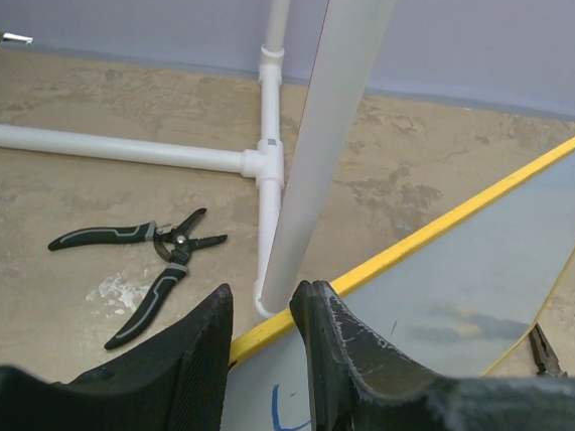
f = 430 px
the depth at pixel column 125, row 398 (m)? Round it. 0.05 meters.
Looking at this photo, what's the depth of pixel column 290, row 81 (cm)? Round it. 66 centimeters.
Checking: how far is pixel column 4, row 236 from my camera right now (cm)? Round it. 44 centimeters.
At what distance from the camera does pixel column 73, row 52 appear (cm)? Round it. 63 centimeters.
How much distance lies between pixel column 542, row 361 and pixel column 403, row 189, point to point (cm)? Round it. 25 centimeters.
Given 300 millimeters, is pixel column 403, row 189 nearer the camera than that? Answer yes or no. No.
